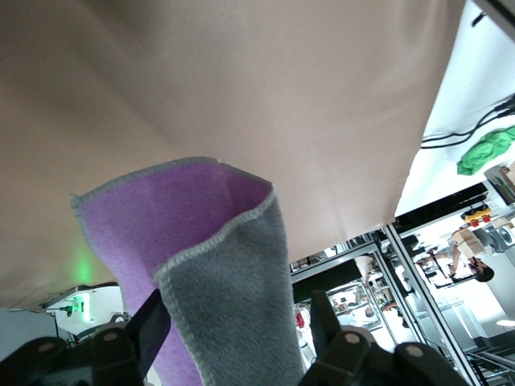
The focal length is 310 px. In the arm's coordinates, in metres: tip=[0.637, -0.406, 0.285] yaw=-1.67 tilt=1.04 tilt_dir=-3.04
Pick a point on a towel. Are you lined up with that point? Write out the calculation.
Towel: pixel (197, 208)
Where the gripper would land, going straight down: (222, 255)
Error right in the picture ≈ -0.006 m
Error up in the picture ≈ 0.000 m
Picture right, in the arm's axes = (cos(yaw), sin(yaw)) = (cos(-1.67), sin(-1.67)) = (-0.099, -0.995)
Picture up, in the arm's axes = (-sin(yaw), cos(yaw)) = (0.995, -0.099)
Move = error right × picture right + error up × picture up = -0.006 × (-0.099, -0.995) + 0.000 × (0.995, -0.099) = (0.001, 0.006) m
New position = tip + move = (0.637, -0.406) + (0.001, 0.006) = (0.638, -0.400) m
Length of the move = √(0.001² + 0.006²) = 0.006 m
Lined up (within 0.02 m)? 0.006 < 0.02, so yes
